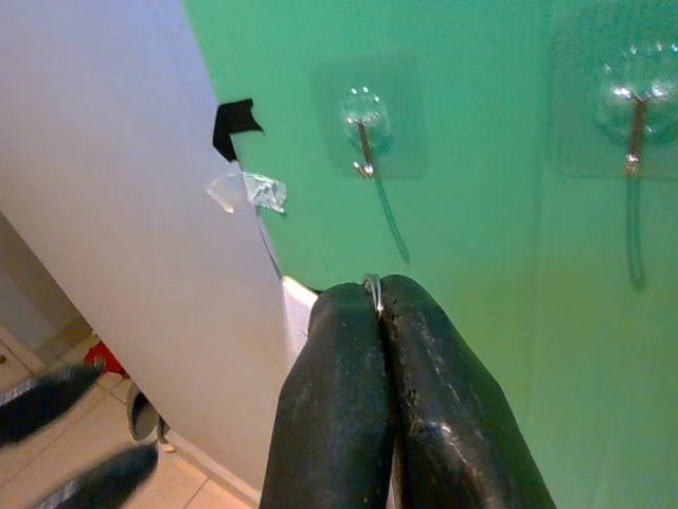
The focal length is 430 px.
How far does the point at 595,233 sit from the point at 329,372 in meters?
0.116

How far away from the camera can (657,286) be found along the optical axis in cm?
13.7

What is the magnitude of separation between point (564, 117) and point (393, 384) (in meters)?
0.100

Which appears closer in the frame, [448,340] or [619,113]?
[448,340]

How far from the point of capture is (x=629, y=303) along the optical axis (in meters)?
0.146

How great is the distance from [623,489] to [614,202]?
0.155m

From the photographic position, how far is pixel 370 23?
0.137 m

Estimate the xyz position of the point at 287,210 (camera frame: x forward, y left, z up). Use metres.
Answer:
(0.225, 0.027, 0.021)

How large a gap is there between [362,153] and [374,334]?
0.112 meters

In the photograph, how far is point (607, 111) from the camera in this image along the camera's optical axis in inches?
4.65

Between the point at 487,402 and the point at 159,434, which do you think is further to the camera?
the point at 159,434

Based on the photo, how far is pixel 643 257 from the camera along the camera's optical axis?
134 mm

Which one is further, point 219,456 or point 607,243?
point 219,456

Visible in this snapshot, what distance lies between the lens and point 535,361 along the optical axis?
18.6cm

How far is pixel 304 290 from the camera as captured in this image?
26.5 centimetres

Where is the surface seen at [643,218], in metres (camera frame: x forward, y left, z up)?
(0.128, -0.091, 0.009)

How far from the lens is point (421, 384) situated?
0.203 feet
